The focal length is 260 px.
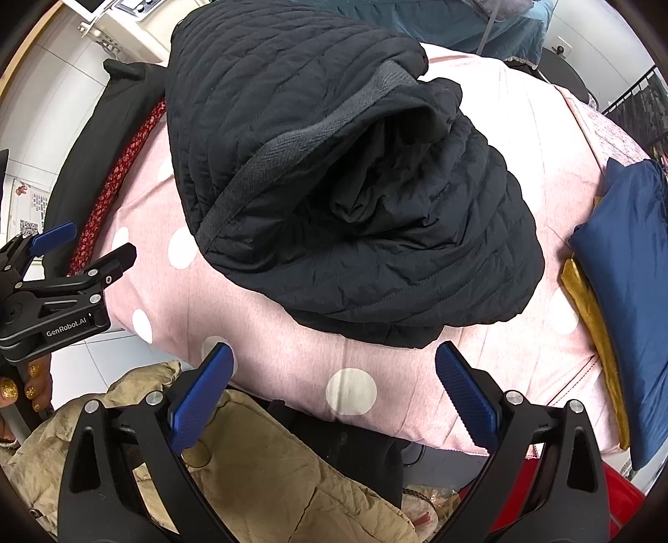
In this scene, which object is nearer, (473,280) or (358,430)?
(473,280)

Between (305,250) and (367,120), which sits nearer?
(367,120)

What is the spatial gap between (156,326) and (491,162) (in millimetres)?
513

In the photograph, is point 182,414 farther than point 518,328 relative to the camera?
No

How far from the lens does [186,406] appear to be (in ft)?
0.218

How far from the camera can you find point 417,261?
150mm

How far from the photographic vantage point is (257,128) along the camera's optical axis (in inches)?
3.95

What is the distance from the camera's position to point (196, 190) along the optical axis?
153mm

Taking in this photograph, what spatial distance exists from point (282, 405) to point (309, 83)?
0.353 m

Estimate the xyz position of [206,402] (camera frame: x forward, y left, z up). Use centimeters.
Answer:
(8.1, 4.8, -4.9)

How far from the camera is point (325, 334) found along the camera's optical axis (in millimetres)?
317

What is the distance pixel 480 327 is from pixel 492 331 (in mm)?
20

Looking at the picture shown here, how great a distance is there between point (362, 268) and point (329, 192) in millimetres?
54

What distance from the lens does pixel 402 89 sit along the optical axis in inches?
2.86

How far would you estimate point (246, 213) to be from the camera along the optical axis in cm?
14.4

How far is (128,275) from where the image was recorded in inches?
15.34

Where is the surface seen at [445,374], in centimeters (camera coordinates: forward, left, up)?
(10.3, -5.2, -4.5)
